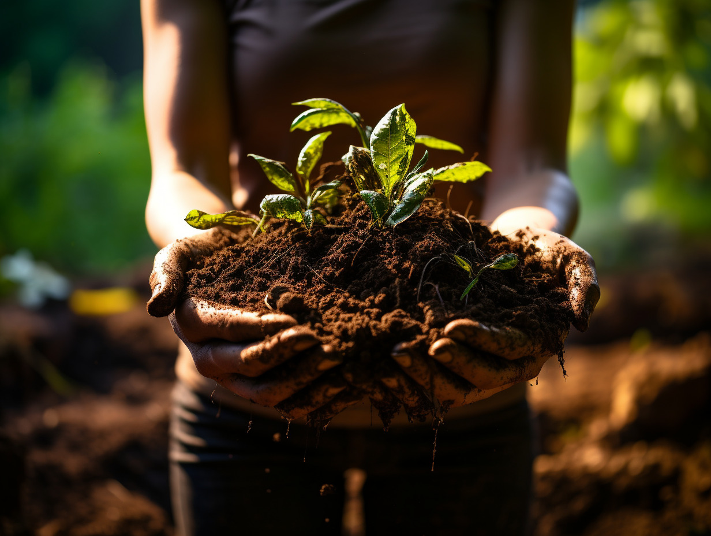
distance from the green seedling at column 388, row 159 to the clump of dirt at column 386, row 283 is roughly 0.087 meters
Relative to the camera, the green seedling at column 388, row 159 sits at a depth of 0.427 meters.
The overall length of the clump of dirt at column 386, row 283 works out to 0.224 meters.
